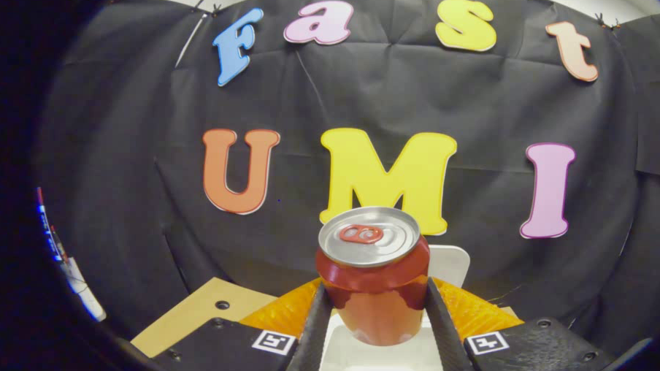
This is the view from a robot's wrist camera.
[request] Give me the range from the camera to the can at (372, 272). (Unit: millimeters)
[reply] 101 mm
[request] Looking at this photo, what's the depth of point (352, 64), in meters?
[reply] 0.567 m
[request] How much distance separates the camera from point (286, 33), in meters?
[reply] 0.611 m
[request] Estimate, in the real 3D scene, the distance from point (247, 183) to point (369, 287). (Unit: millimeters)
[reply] 648 mm
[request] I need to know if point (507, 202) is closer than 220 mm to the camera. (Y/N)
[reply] N
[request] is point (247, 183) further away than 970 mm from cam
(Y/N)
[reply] N
